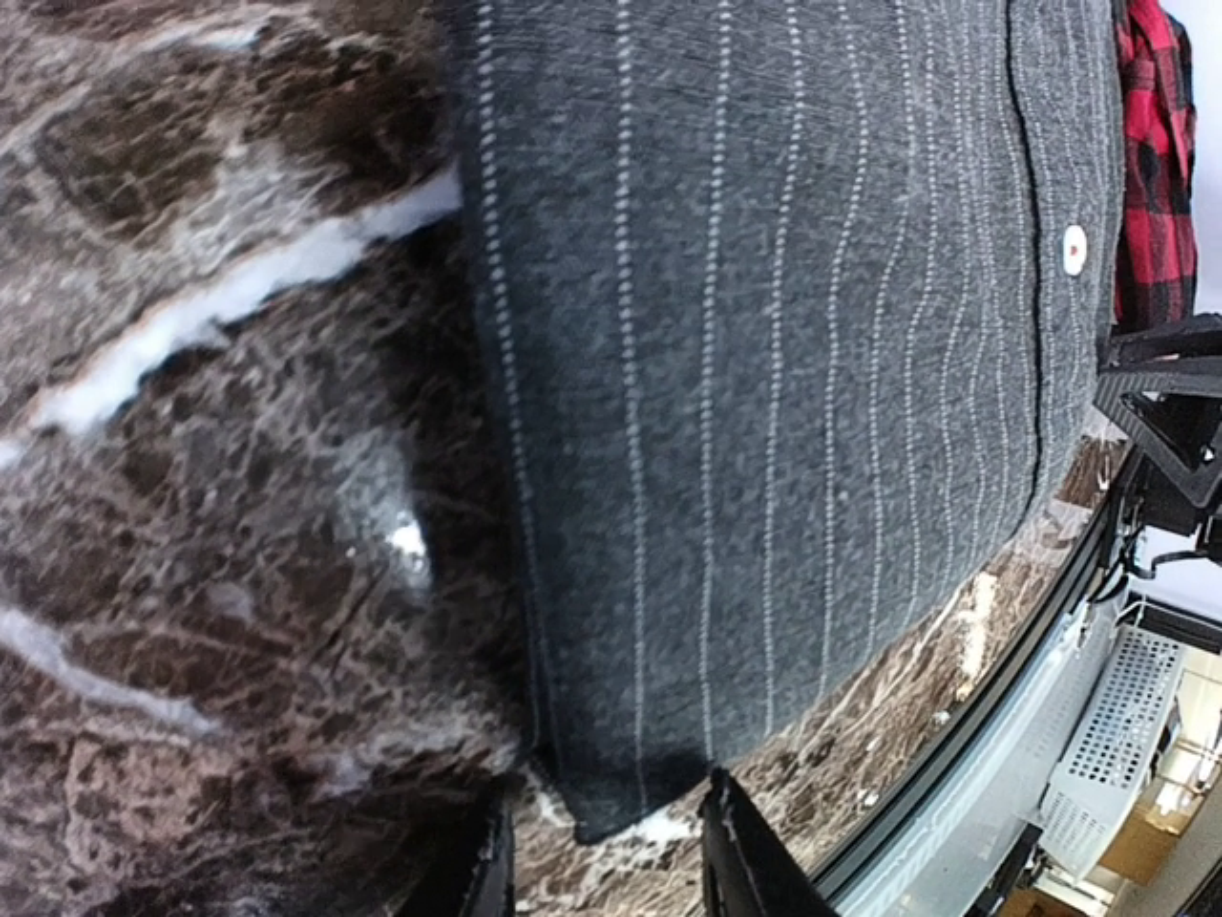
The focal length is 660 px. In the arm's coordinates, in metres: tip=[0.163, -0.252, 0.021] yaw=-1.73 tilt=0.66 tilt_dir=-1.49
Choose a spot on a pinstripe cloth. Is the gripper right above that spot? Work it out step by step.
Pinstripe cloth: at (791, 335)
Spot straight below the gripper: (607, 806)
Error right in the picture ≈ 0.024 m
Error up in the picture ≈ 0.071 m
Picture right, in the arm's axes = (cos(yaw), sin(yaw)) = (cos(-1.73), sin(-1.73)) = (-0.159, -0.987)
Picture up, in the arm's axes = (-sin(yaw), cos(yaw)) = (0.987, -0.159)
Move = error right × picture right + error up × picture up = 0.024 × (-0.159, -0.987) + 0.071 × (0.987, -0.159) = (0.066, -0.035) m
Goal = tip + move = (0.163, -0.252) + (0.066, -0.035) = (0.229, -0.287) m
Length of the move = √(0.066² + (-0.035)²) = 0.075 m
Lined up (within 0.02 m)? 0.075 ≥ 0.02, so no
